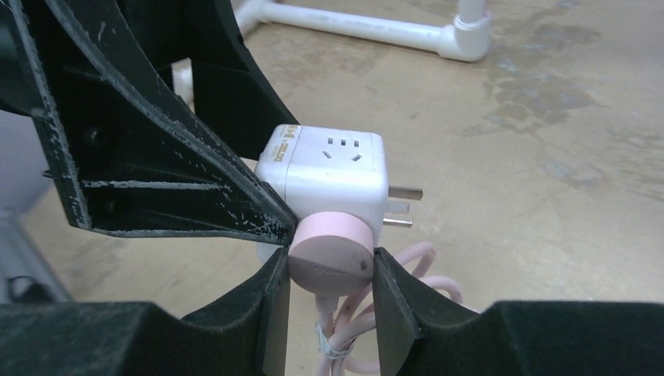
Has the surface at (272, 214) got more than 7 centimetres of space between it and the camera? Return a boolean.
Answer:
True
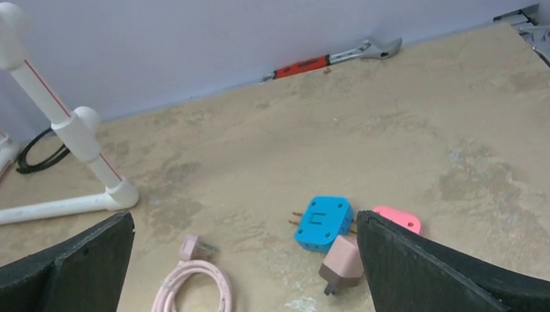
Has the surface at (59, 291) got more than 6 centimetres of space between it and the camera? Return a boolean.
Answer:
True
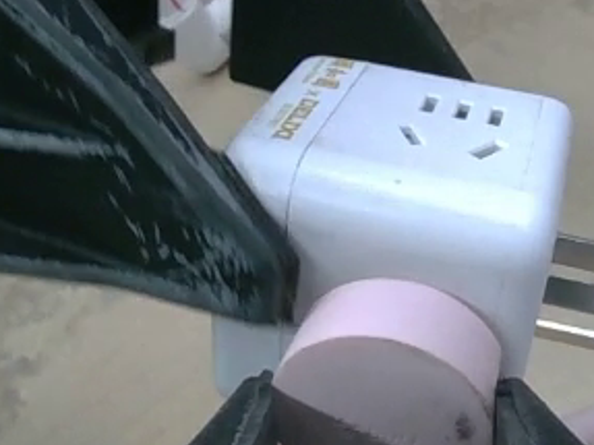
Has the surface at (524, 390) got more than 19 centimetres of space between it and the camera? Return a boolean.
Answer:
False
